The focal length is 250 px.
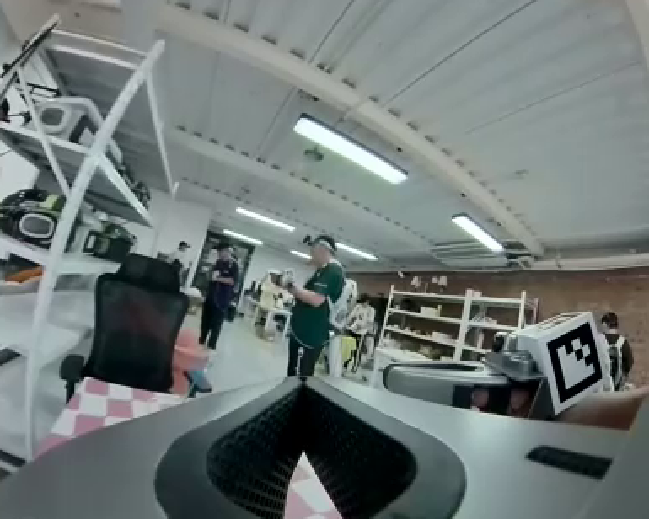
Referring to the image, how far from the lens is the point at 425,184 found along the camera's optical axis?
9.919 ft

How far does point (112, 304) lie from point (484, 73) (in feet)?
8.908

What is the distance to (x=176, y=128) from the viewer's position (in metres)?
2.929

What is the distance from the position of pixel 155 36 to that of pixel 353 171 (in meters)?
2.557

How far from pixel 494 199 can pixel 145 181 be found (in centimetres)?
392.0

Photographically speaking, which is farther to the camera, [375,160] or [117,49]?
[375,160]

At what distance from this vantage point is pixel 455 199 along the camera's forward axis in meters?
3.157

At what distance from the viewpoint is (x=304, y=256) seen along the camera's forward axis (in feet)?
18.481

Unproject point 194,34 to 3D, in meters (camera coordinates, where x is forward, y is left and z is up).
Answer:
(1.312, 0.900, 1.630)

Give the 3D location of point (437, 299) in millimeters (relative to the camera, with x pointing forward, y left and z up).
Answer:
(4686, -2157, -759)

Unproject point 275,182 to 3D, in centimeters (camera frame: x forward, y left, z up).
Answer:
(367.2, 72.6, 115.8)

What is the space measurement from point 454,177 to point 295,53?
1.894m

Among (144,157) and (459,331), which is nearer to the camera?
(144,157)

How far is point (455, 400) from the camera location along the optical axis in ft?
0.621

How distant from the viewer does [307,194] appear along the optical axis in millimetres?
3806

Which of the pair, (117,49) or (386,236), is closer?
(117,49)

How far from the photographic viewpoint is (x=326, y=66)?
171.4 cm

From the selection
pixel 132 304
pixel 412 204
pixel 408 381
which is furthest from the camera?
pixel 412 204

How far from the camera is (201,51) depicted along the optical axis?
1.670 m

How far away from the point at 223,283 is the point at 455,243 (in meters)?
4.014

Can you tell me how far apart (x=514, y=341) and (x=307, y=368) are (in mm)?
2073

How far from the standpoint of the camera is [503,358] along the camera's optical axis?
215mm

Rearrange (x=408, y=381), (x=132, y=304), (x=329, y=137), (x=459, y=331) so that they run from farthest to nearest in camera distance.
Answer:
(x=459, y=331)
(x=329, y=137)
(x=132, y=304)
(x=408, y=381)
